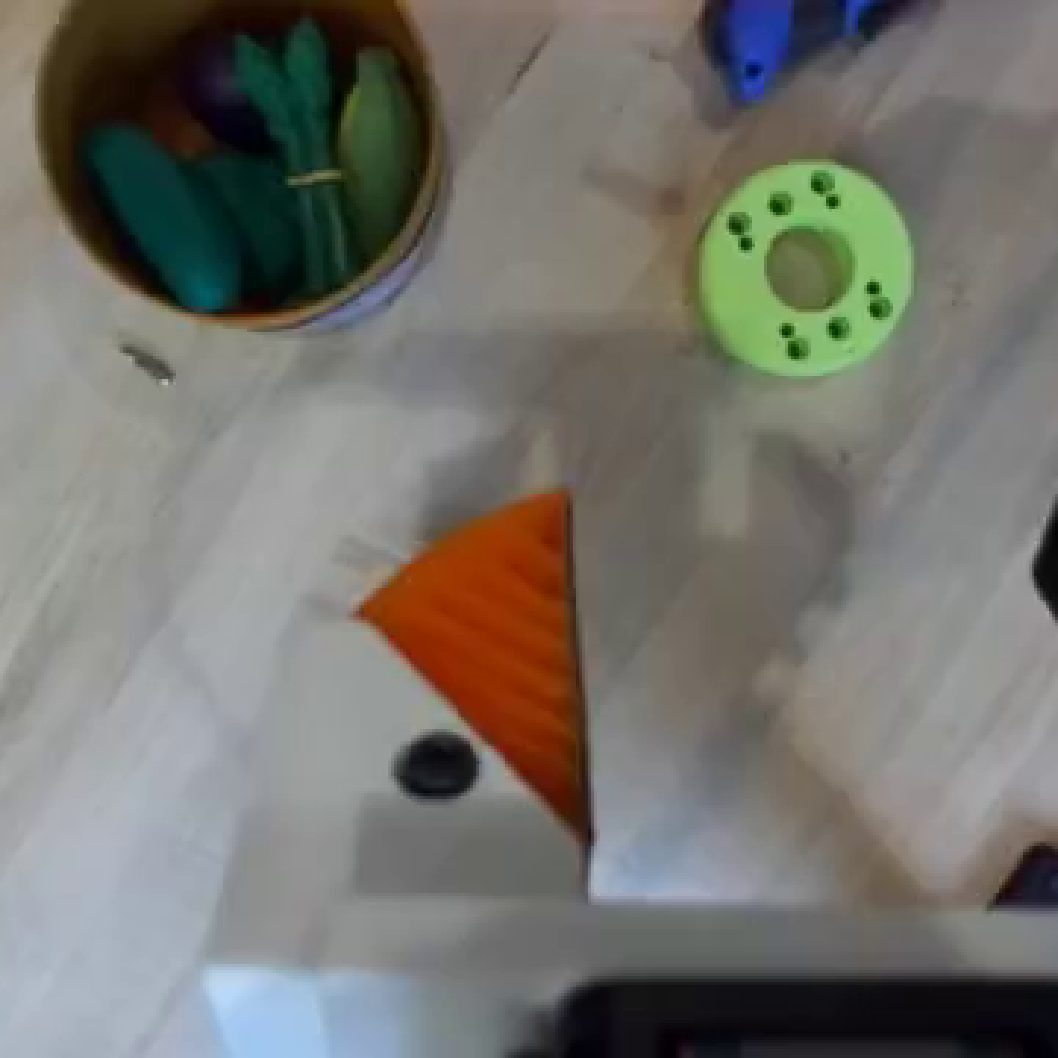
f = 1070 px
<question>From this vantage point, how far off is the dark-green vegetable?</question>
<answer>around 389 mm</answer>
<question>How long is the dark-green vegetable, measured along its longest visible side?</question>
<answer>around 78 mm</answer>
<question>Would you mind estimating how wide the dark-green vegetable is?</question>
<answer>around 29 mm</answer>
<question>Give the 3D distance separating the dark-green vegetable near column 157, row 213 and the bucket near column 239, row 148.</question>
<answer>around 61 mm</answer>
